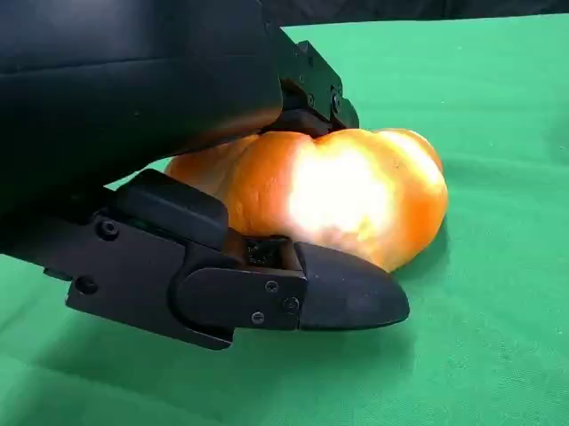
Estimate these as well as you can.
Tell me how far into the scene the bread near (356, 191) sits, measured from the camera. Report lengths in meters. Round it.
0.11 meters

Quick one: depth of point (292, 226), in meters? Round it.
0.11 meters

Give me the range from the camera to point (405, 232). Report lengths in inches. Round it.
5 inches

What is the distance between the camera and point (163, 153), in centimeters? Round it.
7 centimeters

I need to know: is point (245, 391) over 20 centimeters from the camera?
No

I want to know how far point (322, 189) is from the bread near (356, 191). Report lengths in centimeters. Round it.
1 centimeter

